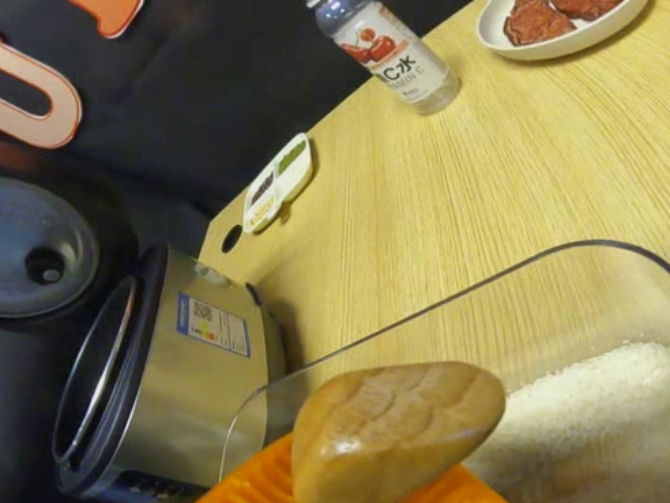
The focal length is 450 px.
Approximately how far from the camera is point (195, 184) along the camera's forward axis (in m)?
0.89

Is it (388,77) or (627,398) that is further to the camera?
(388,77)

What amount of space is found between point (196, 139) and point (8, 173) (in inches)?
21.88

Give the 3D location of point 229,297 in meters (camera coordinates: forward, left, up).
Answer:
(0.330, 0.081, -0.041)

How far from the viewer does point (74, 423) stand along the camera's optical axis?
1.076 ft

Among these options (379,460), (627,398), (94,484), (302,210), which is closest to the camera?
(379,460)

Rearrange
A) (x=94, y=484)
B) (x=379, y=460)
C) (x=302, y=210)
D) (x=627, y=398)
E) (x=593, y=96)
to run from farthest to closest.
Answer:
(x=302, y=210) → (x=593, y=96) → (x=94, y=484) → (x=627, y=398) → (x=379, y=460)

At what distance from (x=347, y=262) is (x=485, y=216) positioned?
0.500ft

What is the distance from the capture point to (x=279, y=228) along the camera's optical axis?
23.47 inches

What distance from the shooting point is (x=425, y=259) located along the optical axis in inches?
12.76

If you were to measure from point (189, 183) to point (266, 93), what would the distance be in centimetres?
29.8

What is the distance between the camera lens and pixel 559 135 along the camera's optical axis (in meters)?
0.28

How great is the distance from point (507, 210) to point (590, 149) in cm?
7.6

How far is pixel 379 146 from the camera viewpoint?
493 mm

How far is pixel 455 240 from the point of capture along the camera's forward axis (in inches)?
12.15

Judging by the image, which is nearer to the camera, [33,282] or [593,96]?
[593,96]

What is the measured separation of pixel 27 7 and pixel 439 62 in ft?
2.30

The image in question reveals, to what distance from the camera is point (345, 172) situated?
0.53 meters

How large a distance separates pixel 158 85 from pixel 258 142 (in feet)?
0.74

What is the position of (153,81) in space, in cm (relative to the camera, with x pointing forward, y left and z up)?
(66.7, 32.1, 33.4)

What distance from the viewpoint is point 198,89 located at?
0.69m

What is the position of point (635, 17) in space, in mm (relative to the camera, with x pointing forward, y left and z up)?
(236, -238, 206)
